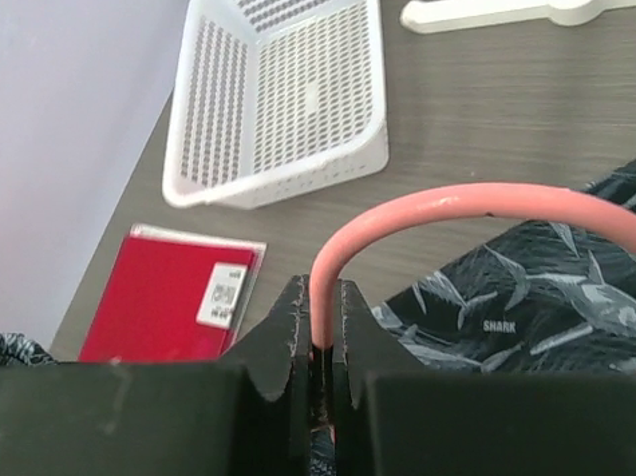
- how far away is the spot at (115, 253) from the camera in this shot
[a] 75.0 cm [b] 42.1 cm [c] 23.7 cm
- a
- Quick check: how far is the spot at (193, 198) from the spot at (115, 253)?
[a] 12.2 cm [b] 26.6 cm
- b
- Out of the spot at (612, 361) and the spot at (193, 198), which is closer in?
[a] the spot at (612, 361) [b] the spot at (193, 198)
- a
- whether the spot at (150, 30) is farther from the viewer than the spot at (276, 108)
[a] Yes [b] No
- a
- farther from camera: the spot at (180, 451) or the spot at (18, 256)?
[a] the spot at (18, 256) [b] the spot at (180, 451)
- a
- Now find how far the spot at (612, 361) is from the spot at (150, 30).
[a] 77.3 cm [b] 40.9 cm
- a
